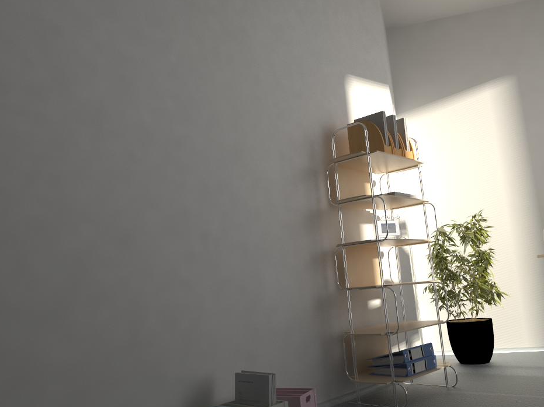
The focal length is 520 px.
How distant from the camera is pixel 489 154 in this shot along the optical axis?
4444 mm

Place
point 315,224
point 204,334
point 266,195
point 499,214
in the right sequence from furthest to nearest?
point 499,214 > point 315,224 > point 266,195 > point 204,334

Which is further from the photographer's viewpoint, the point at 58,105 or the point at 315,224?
the point at 315,224

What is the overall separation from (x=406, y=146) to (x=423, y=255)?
155 centimetres

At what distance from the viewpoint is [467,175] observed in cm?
448

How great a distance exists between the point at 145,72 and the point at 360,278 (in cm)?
174

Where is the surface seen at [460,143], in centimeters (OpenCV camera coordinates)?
(166, -53, 453)

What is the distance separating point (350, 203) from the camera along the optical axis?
3.08 meters

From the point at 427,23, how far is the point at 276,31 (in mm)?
2270

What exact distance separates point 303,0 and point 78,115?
187 cm

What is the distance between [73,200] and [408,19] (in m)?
3.76

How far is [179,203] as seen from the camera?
238 centimetres

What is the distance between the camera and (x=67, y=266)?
1960 millimetres

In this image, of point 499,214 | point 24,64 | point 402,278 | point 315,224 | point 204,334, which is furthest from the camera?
point 499,214

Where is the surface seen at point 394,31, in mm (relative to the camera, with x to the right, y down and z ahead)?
(1151, -1622, 4846)

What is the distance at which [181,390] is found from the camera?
7.28ft

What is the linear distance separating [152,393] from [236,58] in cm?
173

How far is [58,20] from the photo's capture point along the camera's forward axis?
2099mm

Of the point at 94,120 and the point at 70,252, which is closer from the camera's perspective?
the point at 70,252

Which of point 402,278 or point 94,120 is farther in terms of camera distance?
point 402,278

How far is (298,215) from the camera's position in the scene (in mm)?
2956

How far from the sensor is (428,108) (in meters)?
4.66

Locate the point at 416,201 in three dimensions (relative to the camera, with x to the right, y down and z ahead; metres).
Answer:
(0.89, -0.01, 3.19)
